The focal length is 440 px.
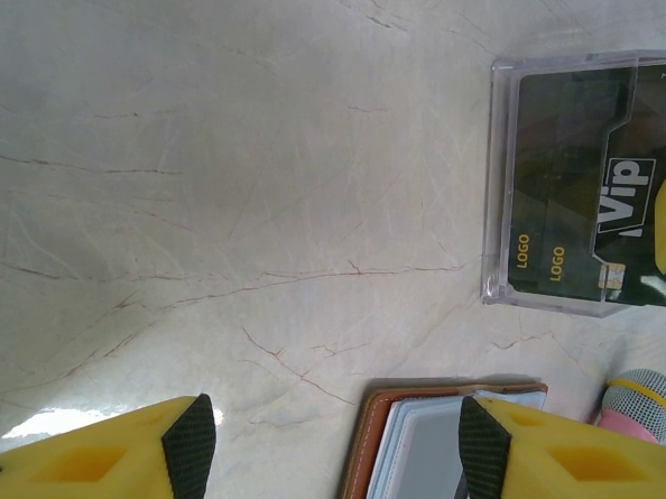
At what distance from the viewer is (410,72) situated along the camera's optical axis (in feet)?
0.489

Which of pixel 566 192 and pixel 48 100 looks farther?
pixel 566 192

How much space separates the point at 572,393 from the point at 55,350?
0.323 metres

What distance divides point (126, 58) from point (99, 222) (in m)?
0.036

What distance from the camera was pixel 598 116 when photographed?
16.8 centimetres

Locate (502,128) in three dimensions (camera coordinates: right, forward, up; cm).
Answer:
(7.3, 18.9, 5.2)

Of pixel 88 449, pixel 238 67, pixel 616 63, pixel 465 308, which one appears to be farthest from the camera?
pixel 465 308

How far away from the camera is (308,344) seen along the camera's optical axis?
0.144 metres

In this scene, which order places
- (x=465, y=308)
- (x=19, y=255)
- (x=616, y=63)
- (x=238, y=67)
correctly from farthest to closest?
(x=465, y=308), (x=616, y=63), (x=238, y=67), (x=19, y=255)

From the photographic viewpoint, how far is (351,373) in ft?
0.525

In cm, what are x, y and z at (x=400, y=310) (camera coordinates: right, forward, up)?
(2.6, 17.1, -2.3)

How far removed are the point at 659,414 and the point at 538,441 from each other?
12.86 inches

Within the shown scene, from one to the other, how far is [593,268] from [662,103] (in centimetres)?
6.5

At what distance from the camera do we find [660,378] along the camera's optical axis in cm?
32.6

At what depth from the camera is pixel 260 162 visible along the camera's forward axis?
120mm

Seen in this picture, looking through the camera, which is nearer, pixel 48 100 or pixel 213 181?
pixel 48 100

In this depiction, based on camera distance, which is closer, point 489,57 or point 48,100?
point 48,100

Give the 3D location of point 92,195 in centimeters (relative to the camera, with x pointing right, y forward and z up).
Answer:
(-5.3, 9.6, 1.2)

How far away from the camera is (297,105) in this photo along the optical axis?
12.4cm

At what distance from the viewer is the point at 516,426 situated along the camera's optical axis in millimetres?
73

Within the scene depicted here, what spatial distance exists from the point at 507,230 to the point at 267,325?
126 mm

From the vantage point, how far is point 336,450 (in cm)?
16.3

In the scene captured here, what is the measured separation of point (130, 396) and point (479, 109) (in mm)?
159
